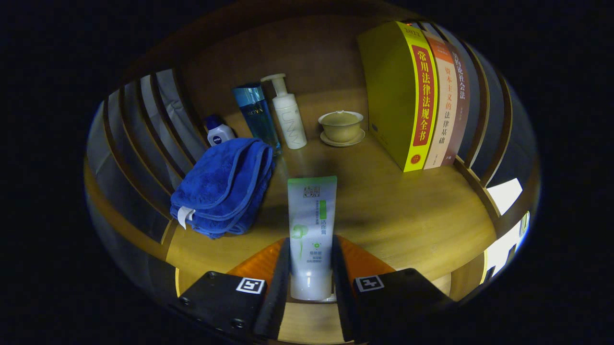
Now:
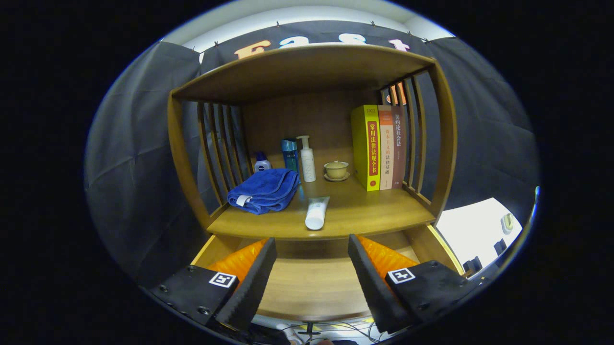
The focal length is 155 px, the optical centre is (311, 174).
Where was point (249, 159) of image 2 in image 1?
[200, 127]
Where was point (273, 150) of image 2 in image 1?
[230, 106]
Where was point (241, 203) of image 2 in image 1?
[182, 222]
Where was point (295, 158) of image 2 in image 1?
[265, 114]
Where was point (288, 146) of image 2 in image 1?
[248, 97]
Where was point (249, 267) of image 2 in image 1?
on the gripper
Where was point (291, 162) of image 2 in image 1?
[261, 120]
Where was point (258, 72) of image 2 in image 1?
out of view
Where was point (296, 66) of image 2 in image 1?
out of view
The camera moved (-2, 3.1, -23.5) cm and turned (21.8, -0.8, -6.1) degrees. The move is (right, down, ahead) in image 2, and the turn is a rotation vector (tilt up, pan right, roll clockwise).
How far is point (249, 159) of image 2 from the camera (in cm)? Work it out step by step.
Match in image 1: (200, 127)
Lens distortion: too large to triangulate
Depth by eye ~ 58.1 cm
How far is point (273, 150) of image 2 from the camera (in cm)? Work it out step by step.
Match in image 1: (230, 106)
Lens distortion: too large to triangulate
Depth by eye ~ 56.7 cm
